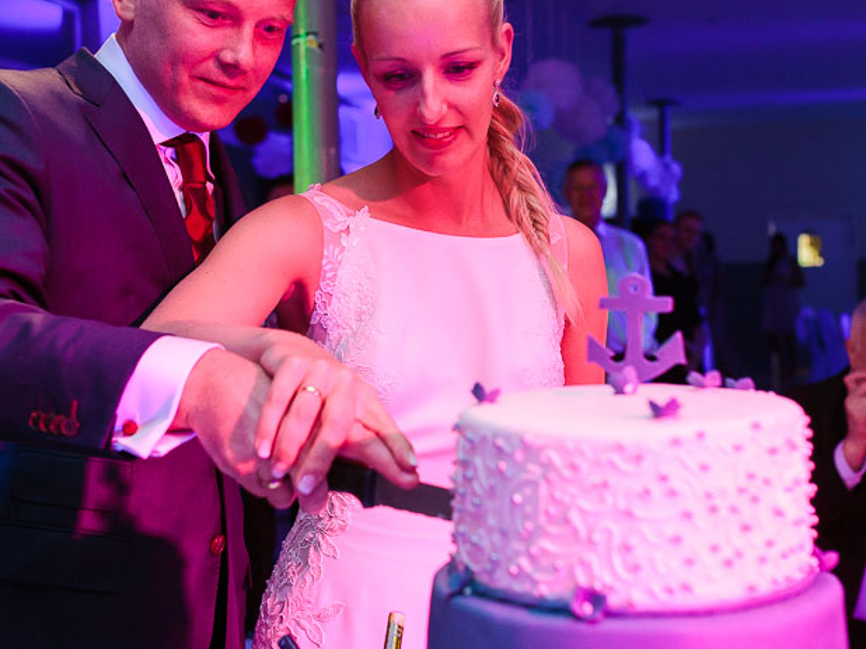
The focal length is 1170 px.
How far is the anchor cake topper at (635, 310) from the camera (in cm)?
98.2
